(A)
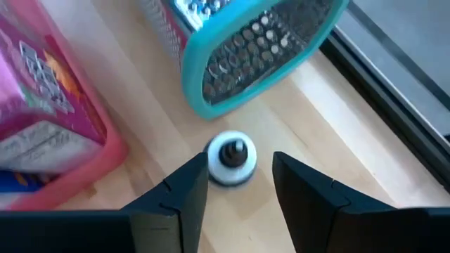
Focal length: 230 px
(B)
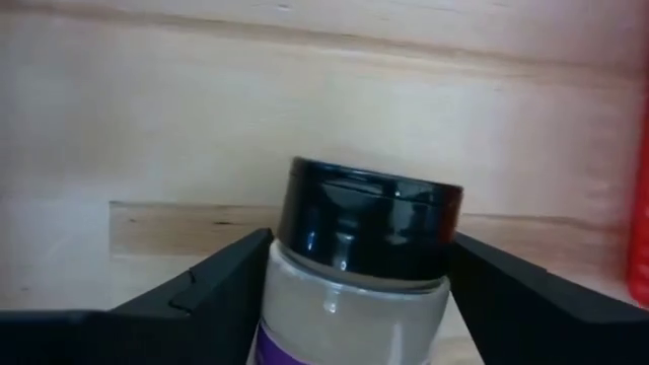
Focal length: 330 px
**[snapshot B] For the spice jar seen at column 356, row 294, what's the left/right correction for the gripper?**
3 mm to the left.

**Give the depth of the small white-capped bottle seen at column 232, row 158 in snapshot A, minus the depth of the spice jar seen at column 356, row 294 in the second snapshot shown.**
39 mm.

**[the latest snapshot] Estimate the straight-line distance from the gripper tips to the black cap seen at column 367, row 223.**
Around 34 mm.

